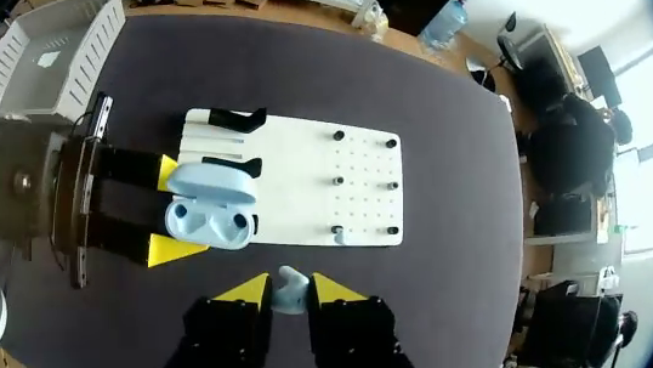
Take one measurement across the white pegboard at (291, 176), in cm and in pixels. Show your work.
True size ≈ 15.8 cm
Edge pixels: (286, 244), (297, 119)
Size in the image = sqrt((297 - 286)^2 + (244 - 119)^2) = 125 px
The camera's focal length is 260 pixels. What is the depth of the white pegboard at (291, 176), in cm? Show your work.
Depth = focal length * true size / size in the image = 260 * 15.8 / 125 = 32.9 cm
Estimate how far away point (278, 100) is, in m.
0.34
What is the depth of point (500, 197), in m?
0.40
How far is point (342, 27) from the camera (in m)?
1.32
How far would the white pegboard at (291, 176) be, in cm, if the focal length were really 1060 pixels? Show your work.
Depth = focal length * true size / size in the image = 1060 * 15.8 / 125 = 134.0 cm
